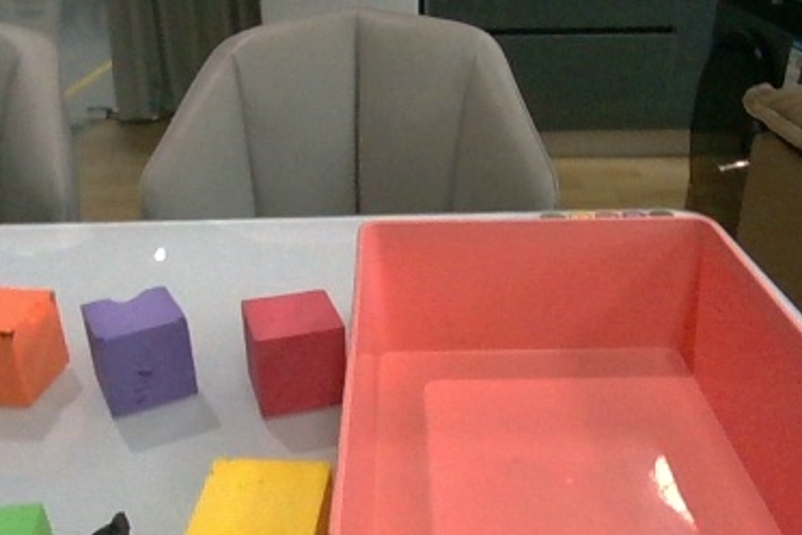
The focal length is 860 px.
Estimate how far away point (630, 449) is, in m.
0.532
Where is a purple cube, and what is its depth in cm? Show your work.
Position in the image: (143, 348)
Edge pixels: (129, 300), (154, 405)
Span in the image = sqrt((154 - 129)^2 + (405 - 300)^2) = 108 px
Real span: about 7.3 cm
Depth = focal length * real span / span in the image = 860 * 7.3 / 108 = 58.1 cm
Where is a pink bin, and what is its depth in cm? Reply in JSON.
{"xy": [606, 467], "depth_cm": 52.1}
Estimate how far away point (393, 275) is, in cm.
60.8
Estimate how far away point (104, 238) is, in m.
0.849
